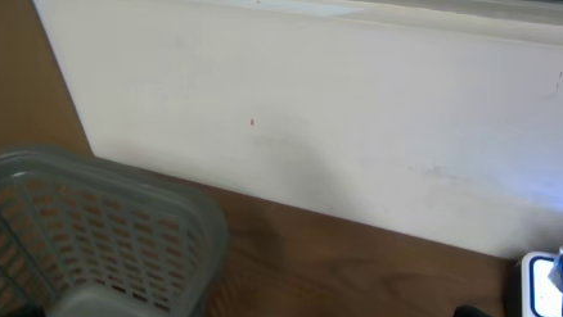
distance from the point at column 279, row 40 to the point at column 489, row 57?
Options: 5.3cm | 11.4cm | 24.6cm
24.6cm
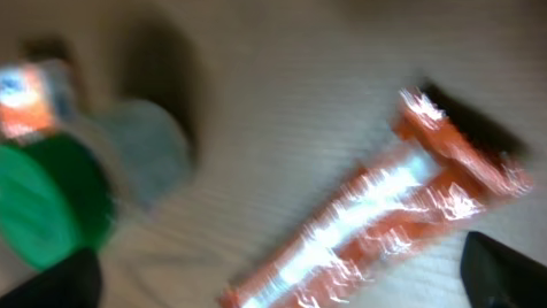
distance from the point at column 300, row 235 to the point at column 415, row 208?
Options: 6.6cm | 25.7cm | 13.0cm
6.6cm
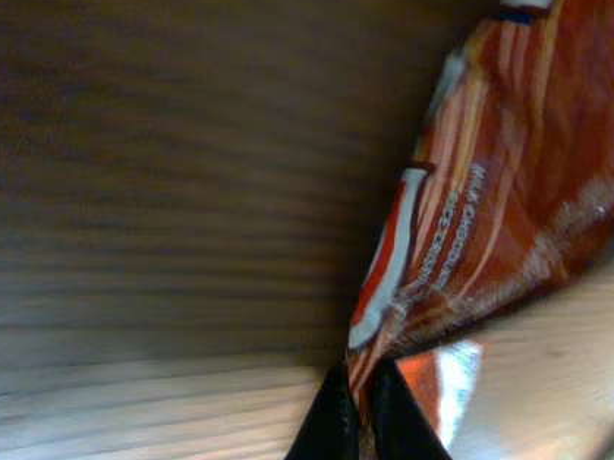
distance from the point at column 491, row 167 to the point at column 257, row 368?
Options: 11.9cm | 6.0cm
6.0cm
